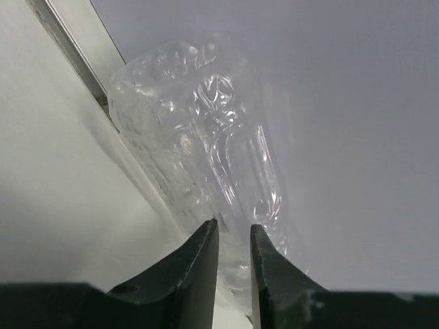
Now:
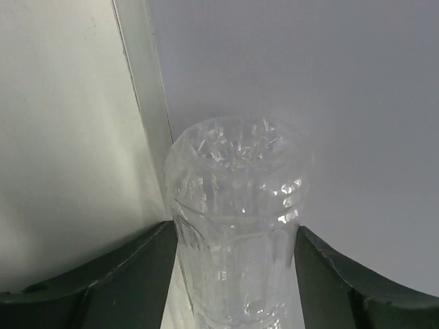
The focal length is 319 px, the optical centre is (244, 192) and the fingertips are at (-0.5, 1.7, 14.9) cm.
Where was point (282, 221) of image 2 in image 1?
[232, 115]
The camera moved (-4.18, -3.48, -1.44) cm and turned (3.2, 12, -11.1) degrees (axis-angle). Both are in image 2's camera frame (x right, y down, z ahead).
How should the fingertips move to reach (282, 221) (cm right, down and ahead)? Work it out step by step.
Same point in image 1: (232, 115)
Lens distortion: small
Without the rotation = (232, 115) rotated by (-3.2, -12, 11.1) degrees = (178, 124)
Parallax in x = 178 − 282 = -104 px
Pixels from centre = 178 − 244 = -66 px
Depth = (focal length × move right − pixels from centre × move ahead) ÷ parallax = (319 × (-4.18) − (-66) × (-1.44)) ÷ (-104) = (-1333.42 − 95.04) ÷ (-104) = -1428.46 ÷ (-104) = 13.7 cm
Right of the camera = (x − centre x) × depth ÷ focal length = (282 − 244) × 13.7 ÷ 319 = 1.6 cm
Down from the camera = (y − centre y) × depth ÷ focal length = (221 − 192) × 13.7 ÷ 319 = 1.2 cm
Offset = (right, down, depth) − fingertips = (1.6, 1.2, 13.7) − (-0.5, 1.7, 14.9) = (2.1, -0.5, -1.2) cm
Would closing now pinch that exact spot? maybe
